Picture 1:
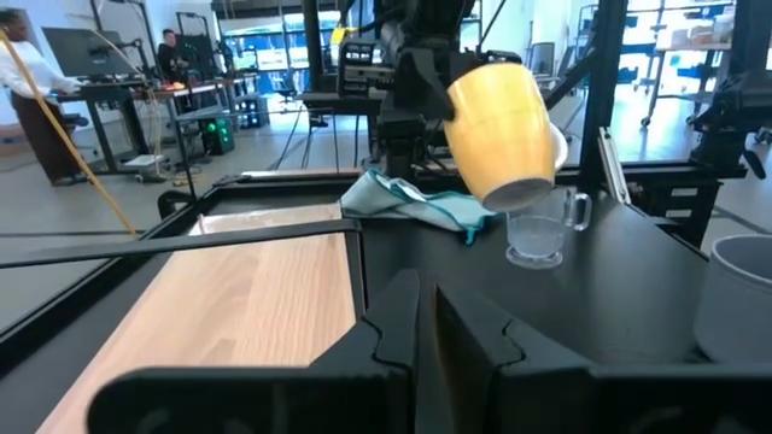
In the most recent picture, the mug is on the right.
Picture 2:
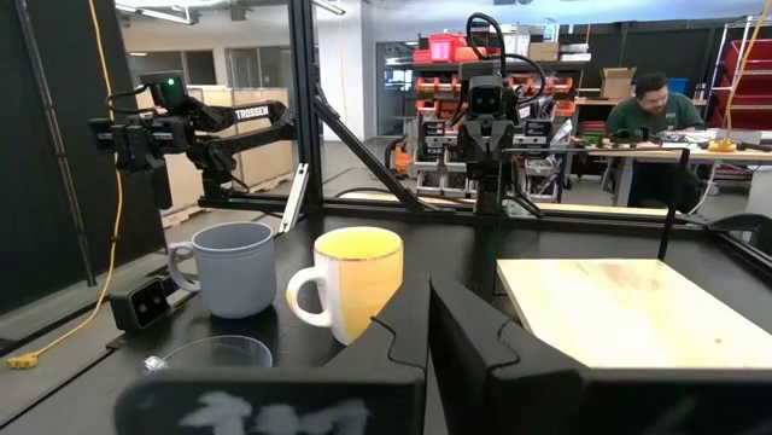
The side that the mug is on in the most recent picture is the left.
